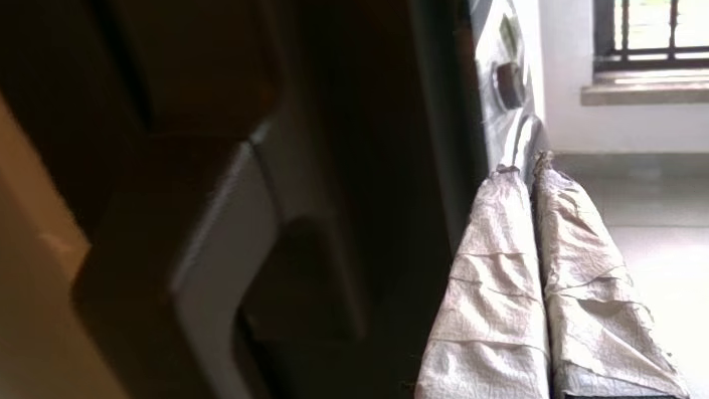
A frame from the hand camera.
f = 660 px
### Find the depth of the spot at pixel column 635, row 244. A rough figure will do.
About 1.7 m.

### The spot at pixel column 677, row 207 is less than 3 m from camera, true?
Yes.

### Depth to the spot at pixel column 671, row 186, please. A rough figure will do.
About 1.9 m.

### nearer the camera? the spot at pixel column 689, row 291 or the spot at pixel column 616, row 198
The spot at pixel column 689, row 291.

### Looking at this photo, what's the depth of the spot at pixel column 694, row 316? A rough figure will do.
About 1.5 m.

